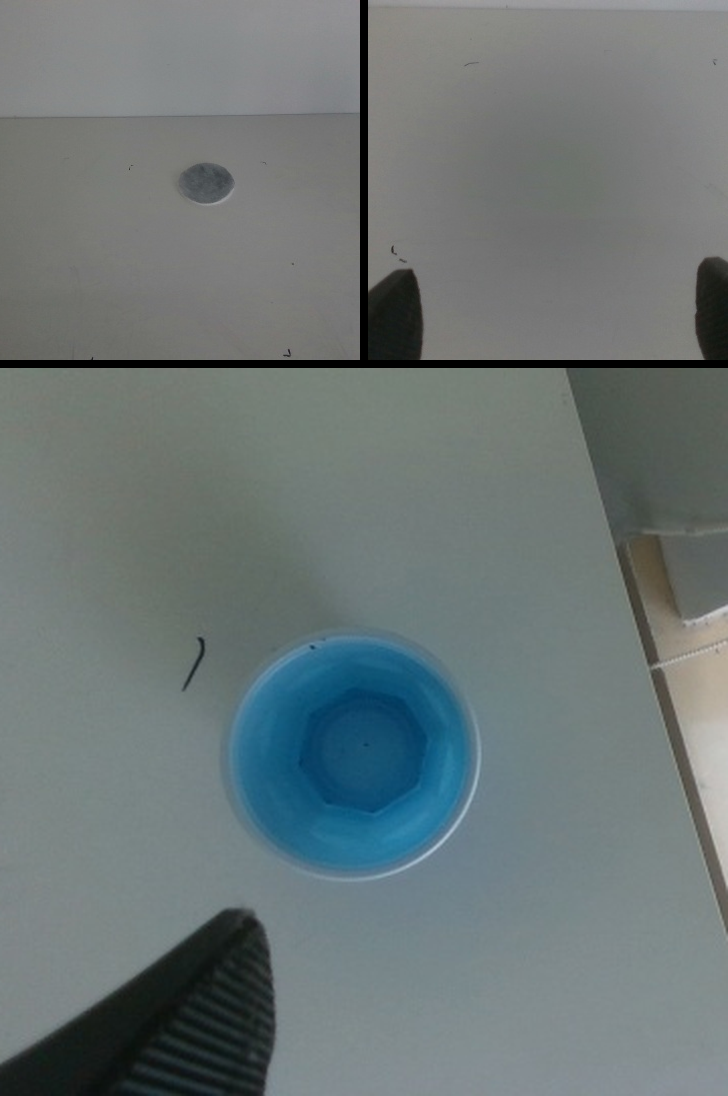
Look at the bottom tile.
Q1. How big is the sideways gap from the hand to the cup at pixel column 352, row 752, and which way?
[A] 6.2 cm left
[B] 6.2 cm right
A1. A

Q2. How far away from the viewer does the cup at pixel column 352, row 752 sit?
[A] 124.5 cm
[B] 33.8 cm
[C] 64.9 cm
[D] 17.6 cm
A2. B

